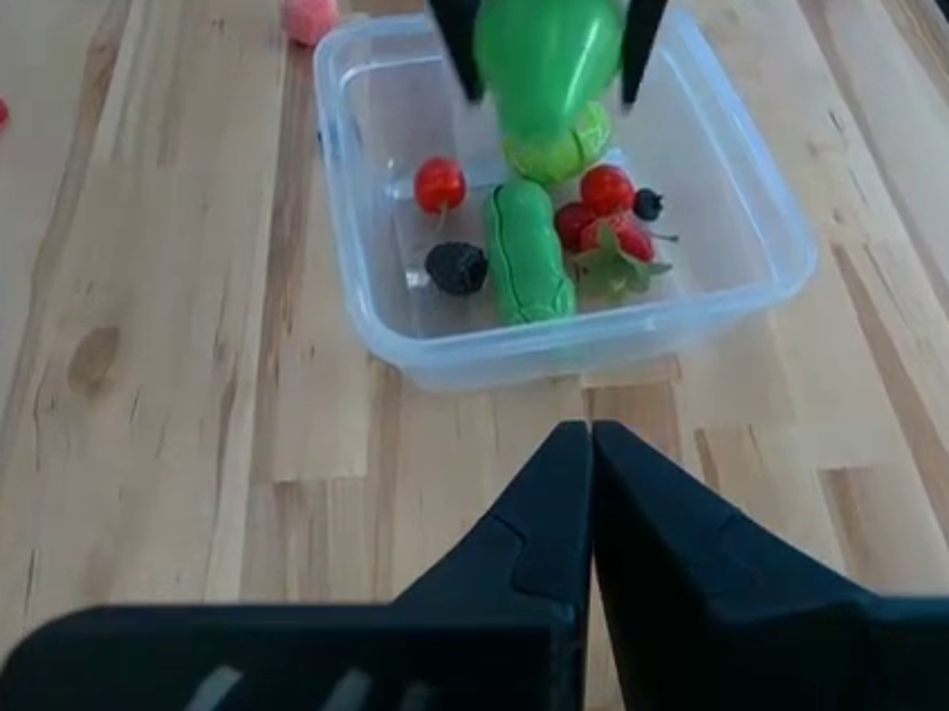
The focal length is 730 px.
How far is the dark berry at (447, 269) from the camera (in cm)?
33.0
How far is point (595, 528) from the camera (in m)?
0.087
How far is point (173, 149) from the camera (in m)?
0.355
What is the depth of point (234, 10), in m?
0.413
